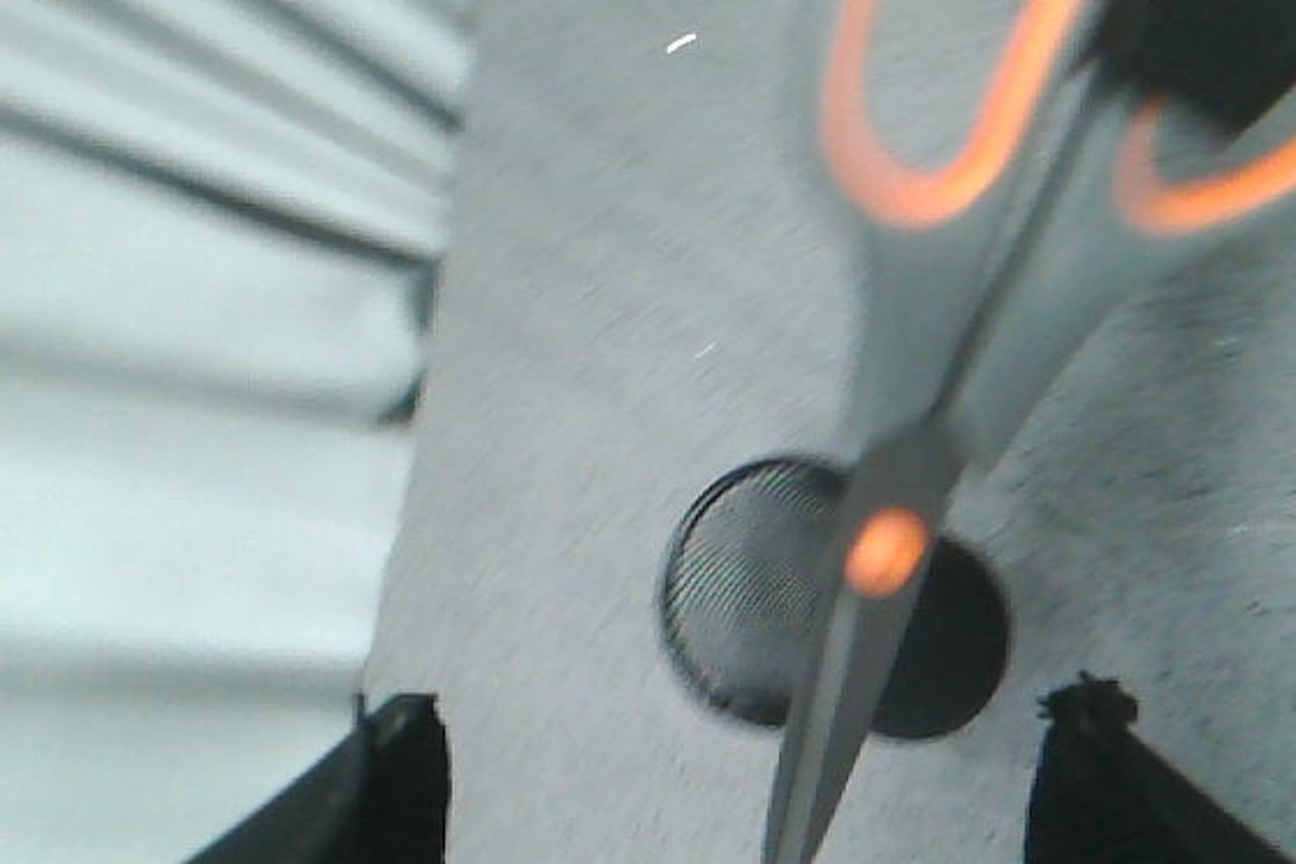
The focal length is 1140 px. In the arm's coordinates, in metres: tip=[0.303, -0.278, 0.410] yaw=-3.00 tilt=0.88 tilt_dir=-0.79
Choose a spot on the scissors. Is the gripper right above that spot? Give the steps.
Scissors: pixel (986, 295)
Going straight down, the gripper lands at: (1286, 823)
Offset right in the image ≈ 0.010 m (measured in the arm's xy plane; from this camera angle, the point appears left of the landing spot)
Offset up in the image ≈ 0.071 m
Image right, in the arm's axes = (cos(yaw), sin(yaw)) = (cos(-3.00), sin(-3.00)) = (-0.990, -0.141)
Image up, in the arm's axes = (-sin(yaw), cos(yaw)) = (0.141, -0.990)
Move = offset right × image right + offset up × image up = 0.010 × (-0.990, -0.141) + 0.071 × (0.141, -0.990) = (0.000, -0.072) m
Target = tip + move = (0.303, -0.278) + (0.000, -0.072) = (0.303, -0.350) m
Length of the move = √(0.000² + (-0.072)²) = 0.072 m
Lined up (within 0.02 m)? 0.072 ≥ 0.02, so no
